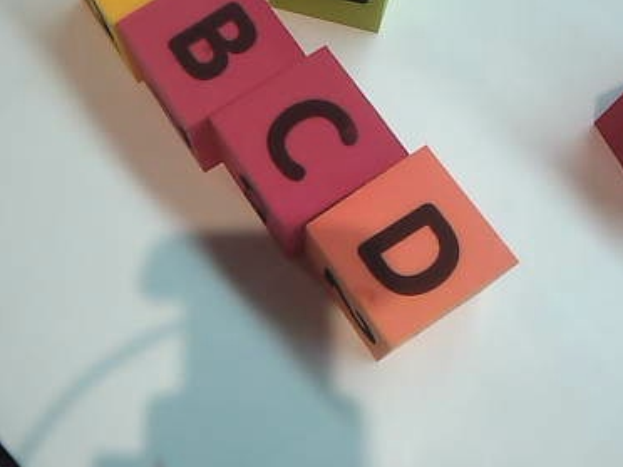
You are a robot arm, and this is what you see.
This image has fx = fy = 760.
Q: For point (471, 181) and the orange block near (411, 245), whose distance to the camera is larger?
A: point (471, 181)
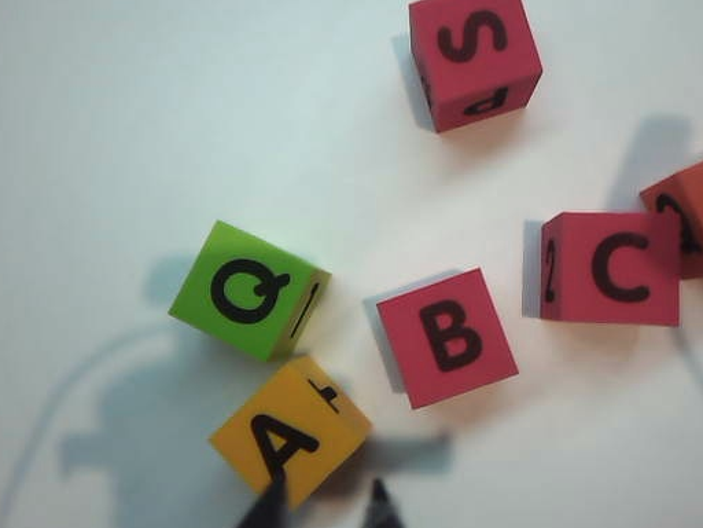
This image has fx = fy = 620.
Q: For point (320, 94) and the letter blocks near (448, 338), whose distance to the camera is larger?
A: point (320, 94)
